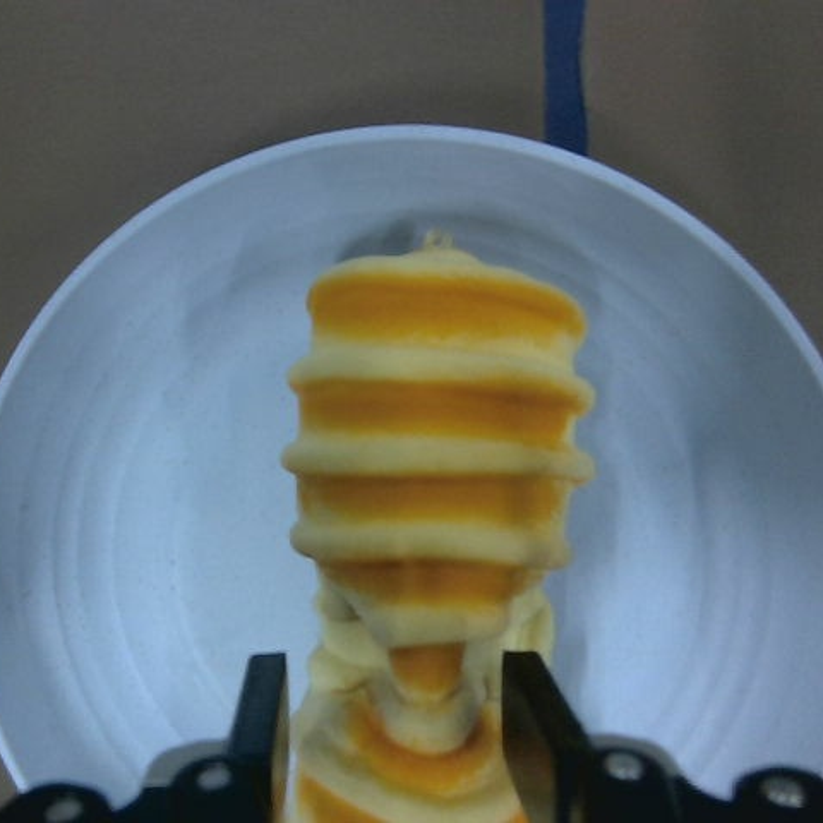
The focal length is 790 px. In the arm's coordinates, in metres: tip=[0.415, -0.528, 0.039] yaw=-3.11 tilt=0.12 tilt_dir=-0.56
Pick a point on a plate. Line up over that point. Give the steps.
Plate: pixel (131, 564)
Where the gripper would land: (394, 704)
Gap right in the picture ≈ -0.066 m
Gap up in the picture ≈ 0.020 m
Picture right, in the arm's axes = (cos(yaw), sin(yaw)) = (cos(-3.11), sin(-3.11)) = (-1.000, -0.032)
Picture up, in the arm's axes = (-sin(yaw), cos(yaw)) = (0.032, -1.000)
Move = gap right × picture right + gap up × picture up = -0.066 × (-1.000, -0.032) + 0.020 × (0.032, -1.000) = (0.067, -0.018) m
New position = tip + move = (0.415, -0.528) + (0.067, -0.018) = (0.482, -0.546) m
Distance to move = √(0.067² + (-0.018)²) = 0.069 m
Lined up to begin with (within 0.02 m)? 0.069 ≥ 0.02, so no
